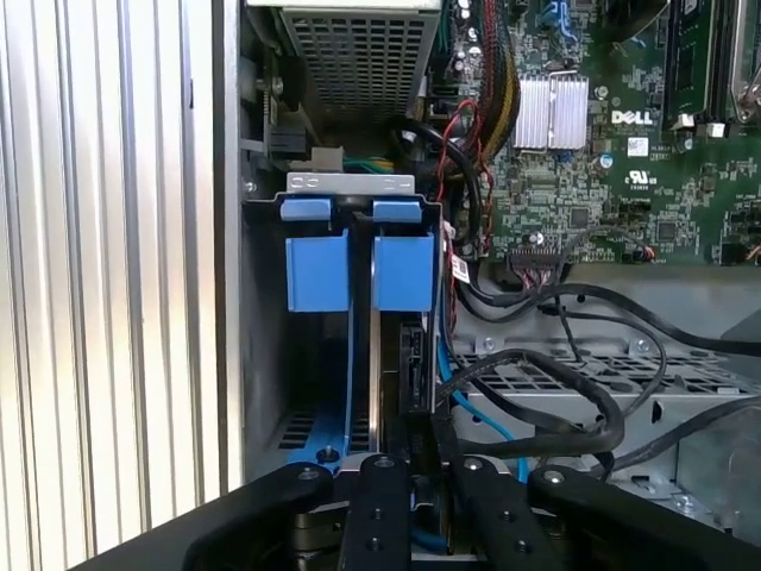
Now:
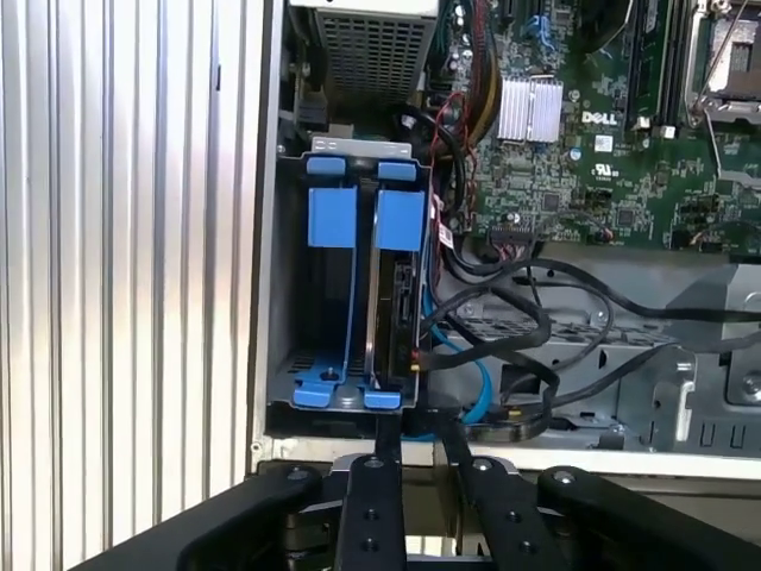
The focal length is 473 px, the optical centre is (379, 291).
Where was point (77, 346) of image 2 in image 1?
[49, 405]
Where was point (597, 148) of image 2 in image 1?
[630, 152]
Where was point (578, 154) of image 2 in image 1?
[609, 160]
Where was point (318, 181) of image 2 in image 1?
[297, 226]
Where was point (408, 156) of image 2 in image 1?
[411, 190]
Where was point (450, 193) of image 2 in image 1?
[462, 214]
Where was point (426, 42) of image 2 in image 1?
[426, 42]
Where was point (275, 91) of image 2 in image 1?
[233, 122]
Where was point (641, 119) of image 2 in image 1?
[683, 117]
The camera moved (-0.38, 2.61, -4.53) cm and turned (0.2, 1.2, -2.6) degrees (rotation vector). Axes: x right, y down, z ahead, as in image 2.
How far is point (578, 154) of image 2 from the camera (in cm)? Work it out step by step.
In image 1: (609, 160)
Lens distortion: small
With the camera's turn undone = (609, 160) rotated by (-0.2, -1.2, 2.6) degrees = (602, 173)
Disparity in x = 602 − 578 = 24 px
Pixels from centre = 602 − 379 = 223 px
Depth = (focal length × move right − pixels from centre × move ahead) ÷ disparity = (473 × (-0.38) − 223 × (-4.53)) ÷ 24 = (-179.74 − (-1010.19)) ÷ 24 = 830.45 ÷ 24 = 34.6 cm
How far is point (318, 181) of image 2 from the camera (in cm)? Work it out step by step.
In image 1: (297, 226)
Lens distortion: small
With the camera's turn undone = (297, 226) rotated by (-0.2, -1.2, 2.6) degrees = (290, 224)
Disparity in y = 224 − 181 = 43 px
Pixels from centre = 224 − 291 = -67 px
Depth = (focal length × move down − pixels from centre × move ahead) ÷ disparity = (473 × 2.61 − (-67) × (-4.53)) ÷ 43 = (1234.53 − 303.51) ÷ 43 = 931.02 ÷ 43 = 21.7 cm
